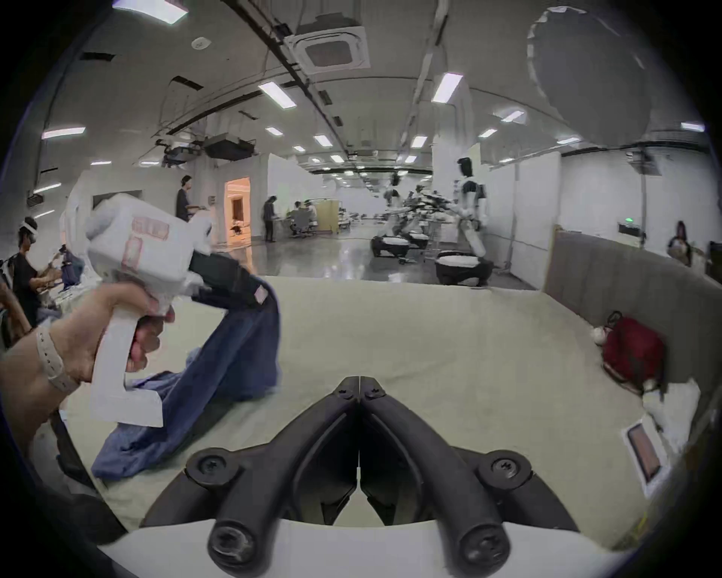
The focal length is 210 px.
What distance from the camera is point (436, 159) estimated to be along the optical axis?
4911 mm

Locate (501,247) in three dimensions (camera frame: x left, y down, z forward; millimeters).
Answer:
(-2373, -698, 3062)

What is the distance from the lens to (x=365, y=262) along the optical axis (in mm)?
3566

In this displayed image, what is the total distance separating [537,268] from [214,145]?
8078mm

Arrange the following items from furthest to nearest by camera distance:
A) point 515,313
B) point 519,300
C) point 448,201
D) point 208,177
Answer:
point 208,177
point 448,201
point 519,300
point 515,313

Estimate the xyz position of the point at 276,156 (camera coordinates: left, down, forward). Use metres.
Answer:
(2.913, -4.547, 6.036)

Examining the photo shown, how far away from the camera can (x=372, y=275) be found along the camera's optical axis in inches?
110.96

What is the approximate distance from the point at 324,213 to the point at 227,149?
4139 millimetres

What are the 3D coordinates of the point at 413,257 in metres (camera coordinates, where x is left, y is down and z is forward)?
(-0.972, -0.581, 3.871)

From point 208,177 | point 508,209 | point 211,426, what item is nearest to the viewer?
point 211,426

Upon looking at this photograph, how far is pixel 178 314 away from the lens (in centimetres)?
65.1

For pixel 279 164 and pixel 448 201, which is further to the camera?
pixel 279 164

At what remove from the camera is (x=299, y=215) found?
6.666m

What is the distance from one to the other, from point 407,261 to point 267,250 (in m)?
3.473

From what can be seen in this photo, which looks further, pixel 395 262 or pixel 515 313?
pixel 395 262

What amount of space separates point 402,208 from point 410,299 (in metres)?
3.186

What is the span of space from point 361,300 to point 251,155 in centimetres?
774.0

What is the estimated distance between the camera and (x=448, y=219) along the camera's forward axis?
3.369 meters

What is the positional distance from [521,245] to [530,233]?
271 mm

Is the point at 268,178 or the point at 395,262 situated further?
the point at 268,178

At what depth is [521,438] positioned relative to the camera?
0.233 metres

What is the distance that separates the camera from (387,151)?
7.262 metres

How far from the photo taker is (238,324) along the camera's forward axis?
28.5 centimetres
